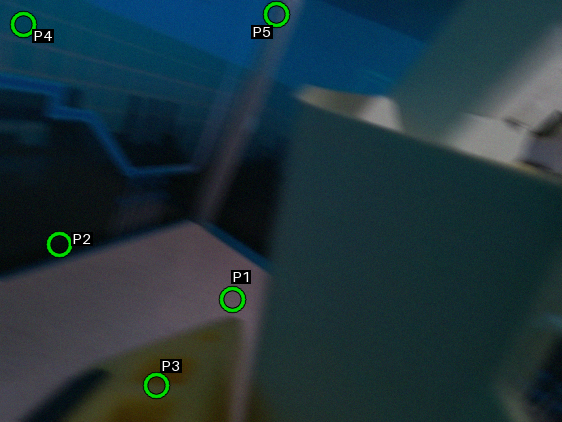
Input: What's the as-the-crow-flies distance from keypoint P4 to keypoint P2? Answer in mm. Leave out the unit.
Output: 354
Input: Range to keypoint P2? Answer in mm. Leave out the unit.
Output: 592
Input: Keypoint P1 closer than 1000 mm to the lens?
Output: yes
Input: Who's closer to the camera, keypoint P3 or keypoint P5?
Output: keypoint P3
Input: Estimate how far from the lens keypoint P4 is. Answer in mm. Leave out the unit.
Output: 385
